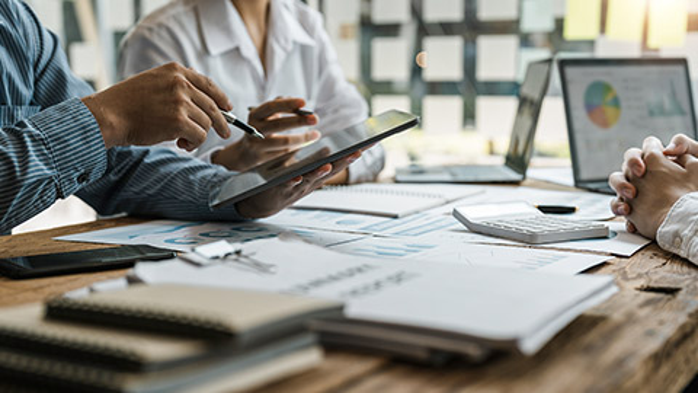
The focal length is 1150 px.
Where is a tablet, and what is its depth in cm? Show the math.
Location: (311, 156)
Endpoints: (211, 200), (413, 115)
Span in pixels = sqrt((413 - 211)**2 + (200 - 115)**2) = 219 px
Physical span ~ 23.1 cm
Depth = focal length * physical span / span in pixels = 1150 * 23.1 / 219 = 121.3 cm
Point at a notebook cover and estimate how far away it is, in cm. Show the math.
Location: (198, 310)
Endpoints: (47, 307), (338, 316)
Span in pixels = sqrt((338 - 47)**2 + (316 - 307)**2) = 291 px
Physical span ~ 20.1 cm
Depth = focal length * physical span / span in pixels = 1150 * 20.1 / 291 = 79.4 cm
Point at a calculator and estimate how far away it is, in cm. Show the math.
Location: (525, 223)
Endpoints: (454, 214), (607, 235)
Span in pixels = sqrt((607 - 454)**2 + (235 - 214)**2) = 154 px
Physical span ~ 15.9 cm
Depth = focal length * physical span / span in pixels = 1150 * 15.9 / 154 = 118.7 cm
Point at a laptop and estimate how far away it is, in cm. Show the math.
Location: (515, 141)
Endpoints: (400, 182), (551, 64)
Span in pixels = sqrt((551 - 400)**2 + (182 - 64)**2) = 192 px
Physical span ~ 28.9 cm
Depth = focal length * physical span / span in pixels = 1150 * 28.9 / 192 = 173.1 cm
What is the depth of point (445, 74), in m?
2.344
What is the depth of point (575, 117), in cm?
157.0
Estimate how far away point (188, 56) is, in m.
1.675
